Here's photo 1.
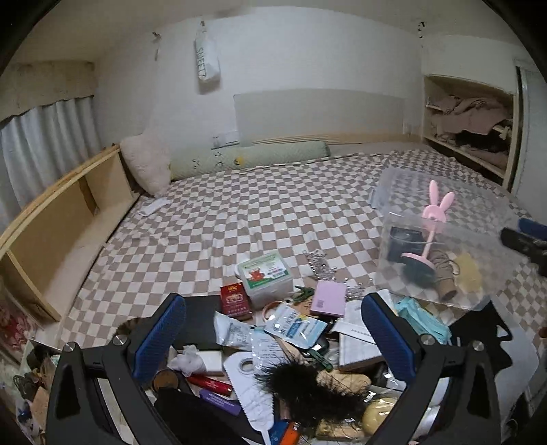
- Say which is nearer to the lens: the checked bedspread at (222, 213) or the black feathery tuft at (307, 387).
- Closer: the black feathery tuft
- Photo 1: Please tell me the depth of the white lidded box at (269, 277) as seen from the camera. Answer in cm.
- It's 40.7 cm away.
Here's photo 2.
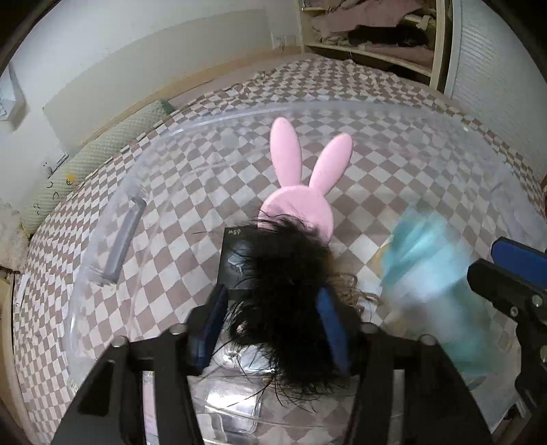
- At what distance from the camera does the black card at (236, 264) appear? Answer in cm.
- Its depth is about 27.1 cm.
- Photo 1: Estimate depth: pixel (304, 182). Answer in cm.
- The depth is 88.0 cm.
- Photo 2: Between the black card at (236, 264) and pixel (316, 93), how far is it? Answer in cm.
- I'd say 63.3 cm.
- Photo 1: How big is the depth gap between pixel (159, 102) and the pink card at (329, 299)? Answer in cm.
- Something like 48.7 cm.
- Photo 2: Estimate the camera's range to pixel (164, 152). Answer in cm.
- It's roughly 19.0 cm from the lens.
